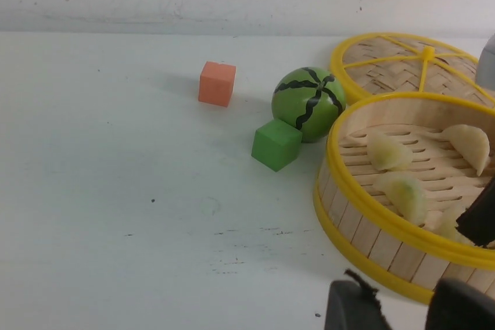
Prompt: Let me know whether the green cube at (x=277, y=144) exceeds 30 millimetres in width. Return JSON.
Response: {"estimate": true}

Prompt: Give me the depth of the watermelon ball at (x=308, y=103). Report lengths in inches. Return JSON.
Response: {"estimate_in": 20.6}

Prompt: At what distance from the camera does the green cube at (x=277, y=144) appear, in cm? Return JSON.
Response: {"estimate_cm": 51.0}

